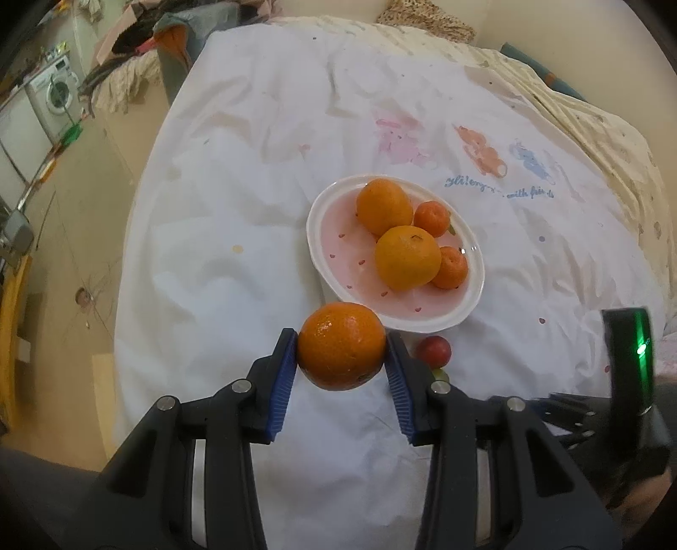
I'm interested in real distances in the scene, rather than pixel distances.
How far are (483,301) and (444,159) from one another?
0.231m

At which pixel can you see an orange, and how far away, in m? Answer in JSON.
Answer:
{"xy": [341, 346], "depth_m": 0.102}

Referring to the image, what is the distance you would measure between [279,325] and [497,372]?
8.60 inches

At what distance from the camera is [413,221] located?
0.289m

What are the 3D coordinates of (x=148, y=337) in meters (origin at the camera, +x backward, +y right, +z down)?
(-0.189, -0.179, 0.061)

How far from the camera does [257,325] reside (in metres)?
0.206

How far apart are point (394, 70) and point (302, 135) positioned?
1.378 ft

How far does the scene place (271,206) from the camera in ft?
0.857

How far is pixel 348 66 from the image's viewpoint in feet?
1.482

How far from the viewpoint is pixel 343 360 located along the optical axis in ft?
0.330

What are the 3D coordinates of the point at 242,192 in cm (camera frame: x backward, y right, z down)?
(-25.8, -10.5, -8.5)

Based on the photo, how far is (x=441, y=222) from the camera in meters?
0.274

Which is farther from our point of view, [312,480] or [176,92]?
[176,92]

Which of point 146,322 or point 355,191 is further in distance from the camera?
point 355,191

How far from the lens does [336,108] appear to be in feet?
1.227

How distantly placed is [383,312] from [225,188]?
0.209 metres

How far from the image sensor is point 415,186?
1.016ft

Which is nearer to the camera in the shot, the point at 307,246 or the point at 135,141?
the point at 307,246
